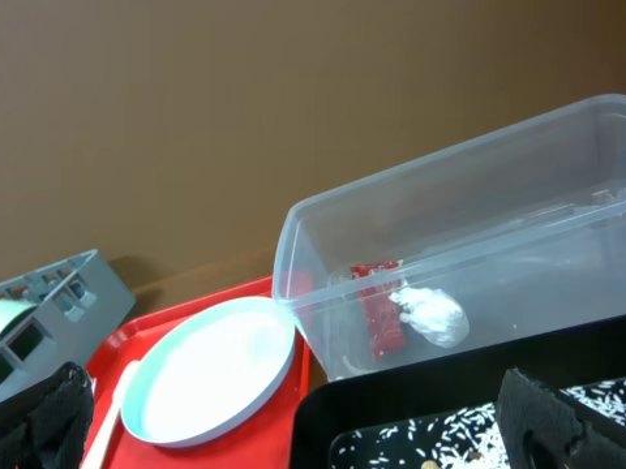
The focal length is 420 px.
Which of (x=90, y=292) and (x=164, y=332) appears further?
(x=90, y=292)

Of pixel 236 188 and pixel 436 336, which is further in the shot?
pixel 236 188

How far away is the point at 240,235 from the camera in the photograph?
0.650m

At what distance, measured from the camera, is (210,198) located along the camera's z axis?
0.625 meters

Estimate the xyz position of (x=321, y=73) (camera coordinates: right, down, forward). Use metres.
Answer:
(0.010, -0.207, 0.542)

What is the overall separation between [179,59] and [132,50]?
0.206ft

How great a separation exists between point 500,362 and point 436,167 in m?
0.206

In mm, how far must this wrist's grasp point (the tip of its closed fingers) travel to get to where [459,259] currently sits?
193

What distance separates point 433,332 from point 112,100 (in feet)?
1.690

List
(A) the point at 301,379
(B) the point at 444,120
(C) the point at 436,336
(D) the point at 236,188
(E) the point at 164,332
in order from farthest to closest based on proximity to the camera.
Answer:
(D) the point at 236,188
(B) the point at 444,120
(E) the point at 164,332
(A) the point at 301,379
(C) the point at 436,336

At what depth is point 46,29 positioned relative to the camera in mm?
529

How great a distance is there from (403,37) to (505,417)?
20.29 inches

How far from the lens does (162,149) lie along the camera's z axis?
0.594m

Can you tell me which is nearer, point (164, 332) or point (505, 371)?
point (505, 371)

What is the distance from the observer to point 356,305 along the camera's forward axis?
0.285 metres

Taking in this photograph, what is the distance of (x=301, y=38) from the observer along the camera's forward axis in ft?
1.719

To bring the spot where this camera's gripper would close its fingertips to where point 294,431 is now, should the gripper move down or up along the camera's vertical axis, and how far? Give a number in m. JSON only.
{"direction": "down", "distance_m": 0.093}

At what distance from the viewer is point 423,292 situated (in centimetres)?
28.1

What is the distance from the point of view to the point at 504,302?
0.282 meters

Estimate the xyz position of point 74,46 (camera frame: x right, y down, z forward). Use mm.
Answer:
(-313, -248, 537)

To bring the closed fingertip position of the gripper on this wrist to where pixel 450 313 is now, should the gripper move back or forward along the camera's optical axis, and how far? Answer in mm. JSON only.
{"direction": "forward", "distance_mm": 193}

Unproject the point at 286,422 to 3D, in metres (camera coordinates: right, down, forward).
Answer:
(-0.021, 0.148, 0.330)

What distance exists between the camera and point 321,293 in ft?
0.929

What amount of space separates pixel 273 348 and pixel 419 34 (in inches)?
16.04

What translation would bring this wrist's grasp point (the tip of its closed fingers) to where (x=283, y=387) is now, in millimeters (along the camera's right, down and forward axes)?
(-21, 97, 266)

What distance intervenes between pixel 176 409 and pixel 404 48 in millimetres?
481

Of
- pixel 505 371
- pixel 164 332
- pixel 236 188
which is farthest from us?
pixel 236 188
